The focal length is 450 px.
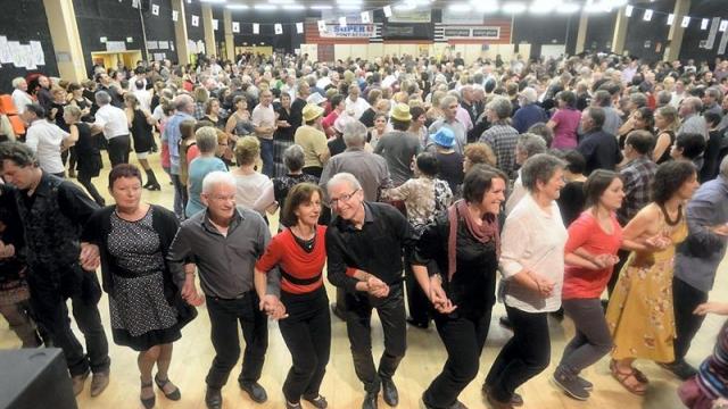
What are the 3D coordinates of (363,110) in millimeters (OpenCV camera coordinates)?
(-8, -1291, 6254)

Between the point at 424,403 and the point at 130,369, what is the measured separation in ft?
6.62

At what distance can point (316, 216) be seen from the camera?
225cm

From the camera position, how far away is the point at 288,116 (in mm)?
6316

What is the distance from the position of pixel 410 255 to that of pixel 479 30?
23894mm

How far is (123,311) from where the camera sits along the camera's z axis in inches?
96.3

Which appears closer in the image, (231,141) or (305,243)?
(305,243)

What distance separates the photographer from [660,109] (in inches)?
170

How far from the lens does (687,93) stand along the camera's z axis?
6.86 metres

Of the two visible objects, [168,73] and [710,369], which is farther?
[168,73]

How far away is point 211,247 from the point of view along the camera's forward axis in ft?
7.67

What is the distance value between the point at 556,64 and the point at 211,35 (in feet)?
49.1

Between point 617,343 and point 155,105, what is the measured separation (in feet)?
28.1

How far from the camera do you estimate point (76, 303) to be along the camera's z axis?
276 cm

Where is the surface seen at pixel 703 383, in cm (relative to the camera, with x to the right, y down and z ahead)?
(137, 72, 183)

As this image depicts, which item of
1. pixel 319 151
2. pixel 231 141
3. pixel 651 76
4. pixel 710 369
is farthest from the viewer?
pixel 651 76

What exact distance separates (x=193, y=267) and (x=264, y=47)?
2421 centimetres

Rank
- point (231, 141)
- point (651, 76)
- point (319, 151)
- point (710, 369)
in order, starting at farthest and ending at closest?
point (651, 76) → point (231, 141) → point (319, 151) → point (710, 369)

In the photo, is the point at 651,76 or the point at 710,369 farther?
the point at 651,76

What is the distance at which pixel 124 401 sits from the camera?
2832 millimetres

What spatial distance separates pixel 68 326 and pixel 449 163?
280 cm

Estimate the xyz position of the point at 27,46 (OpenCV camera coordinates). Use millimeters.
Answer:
(-6918, -3266, 9359)

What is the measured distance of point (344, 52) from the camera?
2348cm
